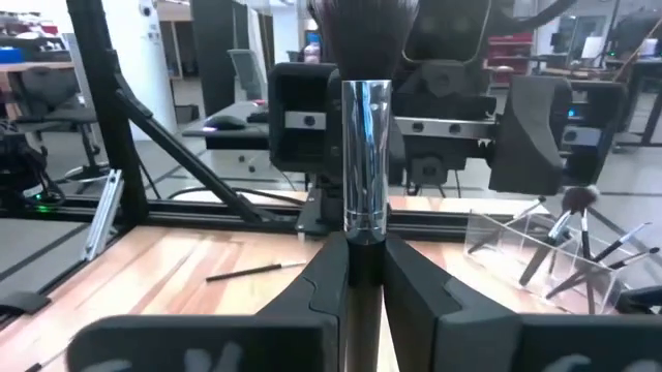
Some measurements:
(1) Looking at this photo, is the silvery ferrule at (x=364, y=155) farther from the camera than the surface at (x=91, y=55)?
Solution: no
